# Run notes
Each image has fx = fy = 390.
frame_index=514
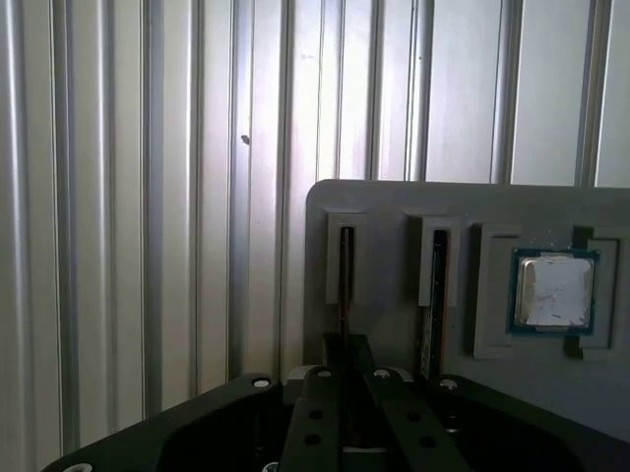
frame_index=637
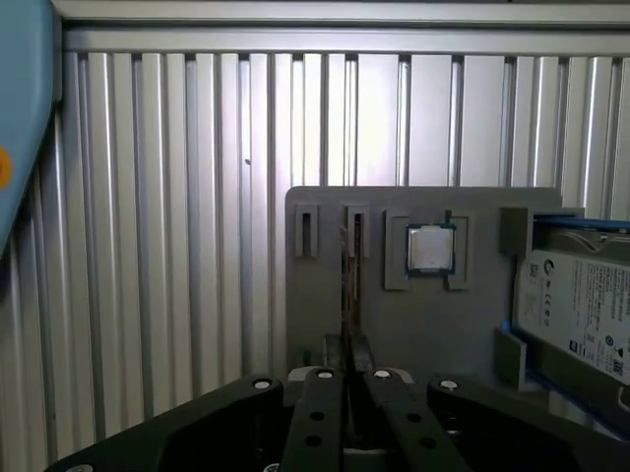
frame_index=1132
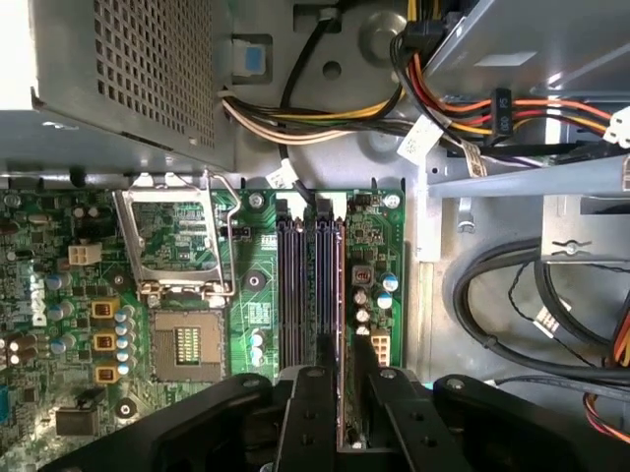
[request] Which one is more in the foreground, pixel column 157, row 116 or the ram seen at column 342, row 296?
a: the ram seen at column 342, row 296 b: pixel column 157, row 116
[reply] b: pixel column 157, row 116
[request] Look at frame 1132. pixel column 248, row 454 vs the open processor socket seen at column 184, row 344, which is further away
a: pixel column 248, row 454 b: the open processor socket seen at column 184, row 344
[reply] b: the open processor socket seen at column 184, row 344
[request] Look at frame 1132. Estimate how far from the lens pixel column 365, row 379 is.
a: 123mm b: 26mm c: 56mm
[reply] a: 123mm
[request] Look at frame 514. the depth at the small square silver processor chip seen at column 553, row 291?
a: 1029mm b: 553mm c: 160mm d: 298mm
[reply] c: 160mm
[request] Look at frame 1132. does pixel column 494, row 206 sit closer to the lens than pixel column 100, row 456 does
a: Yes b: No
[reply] b: No
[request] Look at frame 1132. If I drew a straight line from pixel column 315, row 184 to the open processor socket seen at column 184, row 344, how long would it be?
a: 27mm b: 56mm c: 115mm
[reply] c: 115mm
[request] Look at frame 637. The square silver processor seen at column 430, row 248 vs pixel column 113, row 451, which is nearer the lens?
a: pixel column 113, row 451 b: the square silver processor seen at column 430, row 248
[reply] a: pixel column 113, row 451
